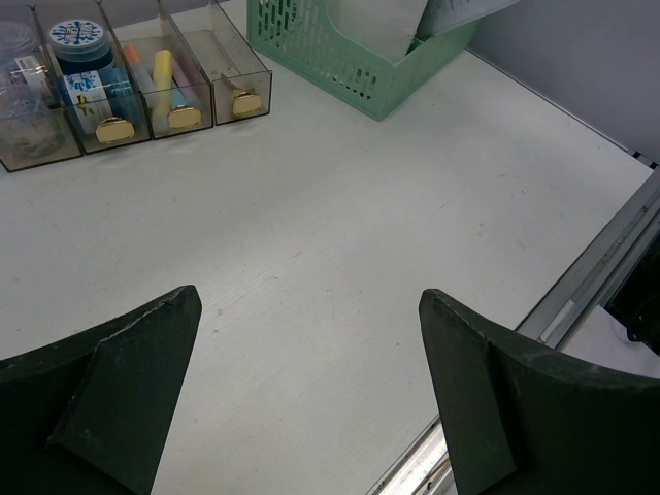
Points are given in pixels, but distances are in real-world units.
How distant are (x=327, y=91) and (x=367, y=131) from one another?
3.85 inches

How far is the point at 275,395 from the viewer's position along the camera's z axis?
354 millimetres

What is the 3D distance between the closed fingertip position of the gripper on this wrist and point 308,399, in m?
0.237

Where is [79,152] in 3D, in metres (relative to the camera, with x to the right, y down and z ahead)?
(-0.279, -0.115, 0.462)

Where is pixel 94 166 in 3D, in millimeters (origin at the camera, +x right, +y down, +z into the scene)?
(-263, -98, 463)

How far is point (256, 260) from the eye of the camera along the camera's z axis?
42.7 centimetres

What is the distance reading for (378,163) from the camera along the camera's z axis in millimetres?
536

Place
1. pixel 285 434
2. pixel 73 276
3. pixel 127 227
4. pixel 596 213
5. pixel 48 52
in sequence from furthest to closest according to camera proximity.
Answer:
pixel 596 213 → pixel 48 52 → pixel 127 227 → pixel 73 276 → pixel 285 434

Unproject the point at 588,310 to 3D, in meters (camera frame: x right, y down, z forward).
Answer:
(0.301, 0.067, 0.453)

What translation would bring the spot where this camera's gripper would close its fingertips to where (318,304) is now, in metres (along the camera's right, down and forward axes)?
(0.001, 0.037, 0.260)

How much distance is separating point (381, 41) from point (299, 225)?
298 mm

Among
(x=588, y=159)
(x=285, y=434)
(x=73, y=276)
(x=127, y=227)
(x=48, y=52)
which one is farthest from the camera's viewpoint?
(x=588, y=159)

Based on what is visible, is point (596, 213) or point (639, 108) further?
point (639, 108)

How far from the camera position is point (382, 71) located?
531 millimetres

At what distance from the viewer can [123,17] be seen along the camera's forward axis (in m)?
0.616

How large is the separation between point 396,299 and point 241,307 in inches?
6.27

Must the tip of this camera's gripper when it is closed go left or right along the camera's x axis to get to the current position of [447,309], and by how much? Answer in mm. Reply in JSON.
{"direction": "right", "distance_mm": 42}

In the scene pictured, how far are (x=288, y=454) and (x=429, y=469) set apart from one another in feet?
0.398

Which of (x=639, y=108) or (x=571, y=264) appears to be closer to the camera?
(x=571, y=264)

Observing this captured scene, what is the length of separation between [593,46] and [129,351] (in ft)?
2.698

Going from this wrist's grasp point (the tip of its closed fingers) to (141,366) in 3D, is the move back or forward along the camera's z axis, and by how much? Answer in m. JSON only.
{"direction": "back", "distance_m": 0.044}

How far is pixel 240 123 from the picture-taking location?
539 millimetres

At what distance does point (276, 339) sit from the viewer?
0.382m

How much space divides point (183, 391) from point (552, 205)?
50.5 cm

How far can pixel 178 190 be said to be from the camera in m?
0.463

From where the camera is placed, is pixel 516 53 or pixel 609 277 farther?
pixel 516 53

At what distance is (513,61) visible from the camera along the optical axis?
752 mm
